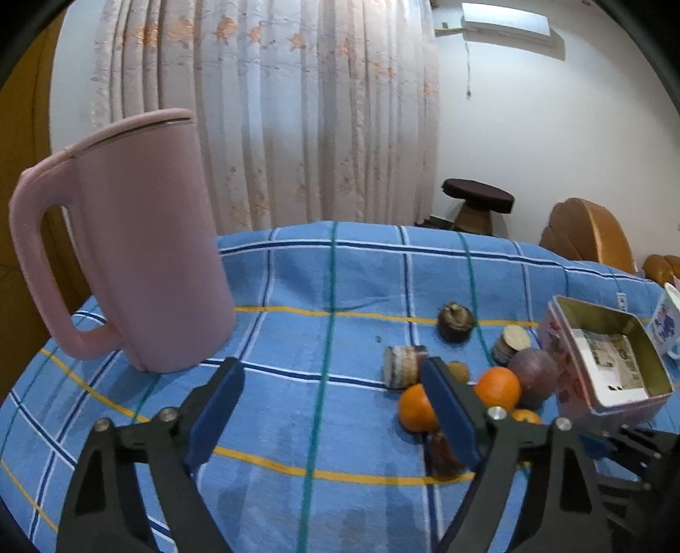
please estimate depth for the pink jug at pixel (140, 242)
About 14.5 cm.

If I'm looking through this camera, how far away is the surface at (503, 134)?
About 161.0 cm.

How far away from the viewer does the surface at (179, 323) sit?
Around 18.9 cm.

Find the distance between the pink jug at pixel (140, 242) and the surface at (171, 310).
approx 6.1 cm

